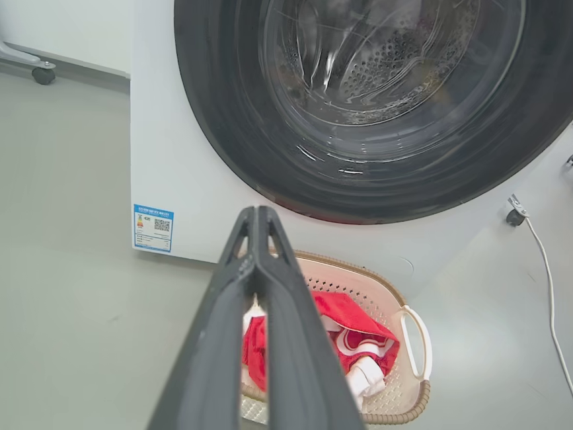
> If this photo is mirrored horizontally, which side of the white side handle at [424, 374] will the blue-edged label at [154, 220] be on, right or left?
right
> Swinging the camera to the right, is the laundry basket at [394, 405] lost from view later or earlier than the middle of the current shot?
later
